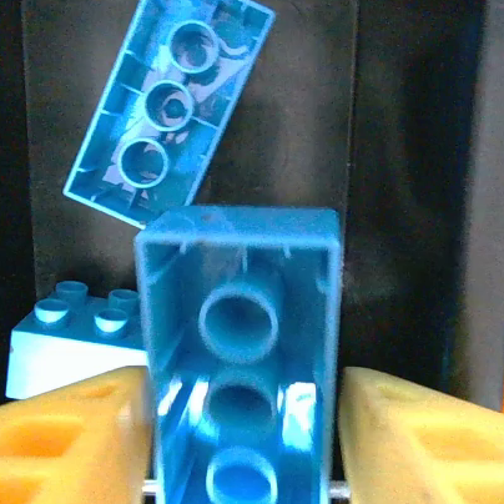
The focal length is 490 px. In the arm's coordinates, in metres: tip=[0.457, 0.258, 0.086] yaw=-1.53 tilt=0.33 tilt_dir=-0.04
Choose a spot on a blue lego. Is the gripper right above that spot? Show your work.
Blue lego: pixel (193, 38)
Going straight down, the gripper lands at: (250, 391)
Error right in the image ≈ -0.014 m
Error up in the image ≈ 0.076 m
Image right, in the arm's axes = (cos(yaw), sin(yaw)) = (cos(-1.53), sin(-1.53)) = (0.041, -0.999)
Image up, in the arm's axes = (-sin(yaw), cos(yaw)) = (0.999, 0.041)
Move = error right * image right + error up * image up = -0.014 * (0.041, -0.999) + 0.076 * (0.999, 0.041) = (0.075, 0.017) m
New position = tip + move = (0.457, 0.258) + (0.075, 0.017) = (0.532, 0.275) m
Distance to move = sqrt(0.075^2 + 0.017^2) = 0.077 m
Lined up (within 0.02 m)? 0.077 >= 0.02, so no
